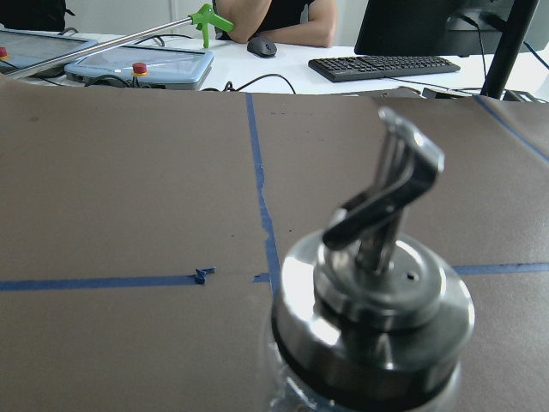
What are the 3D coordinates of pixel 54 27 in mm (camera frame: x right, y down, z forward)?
(-737, -592, 1317)

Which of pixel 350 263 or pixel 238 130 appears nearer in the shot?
pixel 350 263

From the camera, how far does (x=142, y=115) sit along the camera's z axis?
54.9 cm

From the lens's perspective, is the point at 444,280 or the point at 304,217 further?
the point at 304,217

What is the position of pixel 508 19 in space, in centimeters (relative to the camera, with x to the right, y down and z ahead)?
(43.3, -34.5, 73.4)

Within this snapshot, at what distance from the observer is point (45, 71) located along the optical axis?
0.86m

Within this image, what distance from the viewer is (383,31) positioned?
728 mm

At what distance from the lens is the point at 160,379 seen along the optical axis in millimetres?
250

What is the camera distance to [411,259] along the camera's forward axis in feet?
0.34

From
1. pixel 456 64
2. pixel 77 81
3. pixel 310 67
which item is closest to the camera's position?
pixel 77 81

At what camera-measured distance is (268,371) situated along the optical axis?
117 mm

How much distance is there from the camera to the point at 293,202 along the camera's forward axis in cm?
41.6

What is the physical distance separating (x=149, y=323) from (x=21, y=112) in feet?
1.32

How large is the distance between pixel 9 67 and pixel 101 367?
846 mm

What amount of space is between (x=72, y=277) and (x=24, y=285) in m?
0.03

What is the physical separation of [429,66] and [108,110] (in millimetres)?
920

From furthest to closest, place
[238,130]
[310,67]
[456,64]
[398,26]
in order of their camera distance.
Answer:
1. [456,64]
2. [310,67]
3. [398,26]
4. [238,130]

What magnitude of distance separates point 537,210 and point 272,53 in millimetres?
895

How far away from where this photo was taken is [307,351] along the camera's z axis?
0.318 feet

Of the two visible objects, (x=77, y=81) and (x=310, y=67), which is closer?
(x=77, y=81)

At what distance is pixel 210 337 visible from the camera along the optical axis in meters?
0.28

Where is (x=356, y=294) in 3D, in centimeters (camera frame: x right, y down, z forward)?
(1.9, 2.1, 9.4)

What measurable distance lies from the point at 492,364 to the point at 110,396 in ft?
0.84
